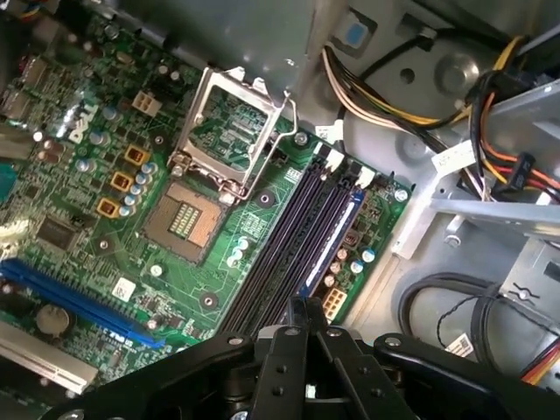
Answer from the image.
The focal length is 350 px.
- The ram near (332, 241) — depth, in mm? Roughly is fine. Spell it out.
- Two hundred five millimetres.
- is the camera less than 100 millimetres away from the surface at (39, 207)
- No.
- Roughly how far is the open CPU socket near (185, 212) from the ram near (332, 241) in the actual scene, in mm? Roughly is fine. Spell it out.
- Ninety-three millimetres.
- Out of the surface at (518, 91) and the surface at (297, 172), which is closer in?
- The surface at (518, 91).
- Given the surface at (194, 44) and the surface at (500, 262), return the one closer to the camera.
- The surface at (194, 44).
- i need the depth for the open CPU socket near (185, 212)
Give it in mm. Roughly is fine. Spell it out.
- Two hundred seventeen millimetres.
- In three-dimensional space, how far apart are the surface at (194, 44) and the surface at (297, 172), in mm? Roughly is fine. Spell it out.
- Ninety-seven millimetres.
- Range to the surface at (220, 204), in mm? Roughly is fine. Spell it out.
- Two hundred fourteen millimetres.
